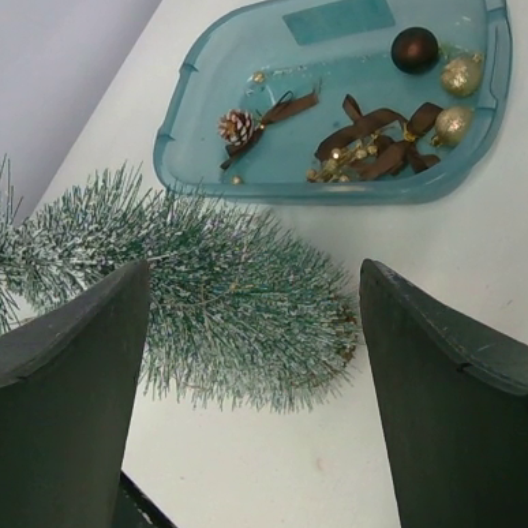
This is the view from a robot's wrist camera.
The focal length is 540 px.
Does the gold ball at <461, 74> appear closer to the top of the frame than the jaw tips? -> Yes
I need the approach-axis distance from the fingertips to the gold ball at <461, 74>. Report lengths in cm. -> ~34.2 cm
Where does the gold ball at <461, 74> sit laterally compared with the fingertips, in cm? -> Right 19.8 cm
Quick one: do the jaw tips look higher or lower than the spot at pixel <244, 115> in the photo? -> Lower
